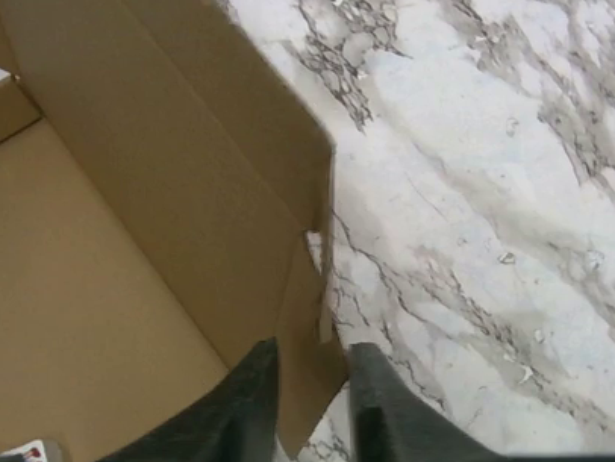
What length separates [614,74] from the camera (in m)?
0.343

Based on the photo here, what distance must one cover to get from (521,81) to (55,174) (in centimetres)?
25.8

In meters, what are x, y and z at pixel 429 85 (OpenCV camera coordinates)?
(0.069, -0.081, 0.339)

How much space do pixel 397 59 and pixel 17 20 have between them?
194 millimetres

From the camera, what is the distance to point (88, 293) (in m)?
0.288

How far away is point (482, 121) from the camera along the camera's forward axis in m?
0.329

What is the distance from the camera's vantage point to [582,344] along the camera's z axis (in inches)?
10.89

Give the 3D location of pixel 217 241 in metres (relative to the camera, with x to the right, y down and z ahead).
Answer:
(-0.029, 0.004, 0.193)

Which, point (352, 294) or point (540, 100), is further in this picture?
point (540, 100)

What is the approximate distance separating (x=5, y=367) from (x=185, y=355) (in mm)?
82

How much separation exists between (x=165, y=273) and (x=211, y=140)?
0.134 m

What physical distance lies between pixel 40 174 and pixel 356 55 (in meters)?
0.182

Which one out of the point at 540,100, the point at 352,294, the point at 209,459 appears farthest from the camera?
the point at 540,100

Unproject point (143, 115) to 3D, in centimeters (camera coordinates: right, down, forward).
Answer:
(-5.1, -3.6, 19.2)

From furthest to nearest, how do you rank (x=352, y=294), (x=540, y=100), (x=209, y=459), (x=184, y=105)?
(x=540, y=100), (x=352, y=294), (x=184, y=105), (x=209, y=459)

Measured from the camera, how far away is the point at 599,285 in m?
0.289

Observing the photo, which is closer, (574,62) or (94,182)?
(94,182)

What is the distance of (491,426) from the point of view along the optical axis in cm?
26.1

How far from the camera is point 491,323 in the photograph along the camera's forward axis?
0.281 m

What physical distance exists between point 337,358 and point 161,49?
0.089 meters

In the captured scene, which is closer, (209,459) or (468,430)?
(209,459)

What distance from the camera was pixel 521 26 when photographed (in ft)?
1.173

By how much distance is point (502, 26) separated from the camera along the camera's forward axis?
0.357 meters
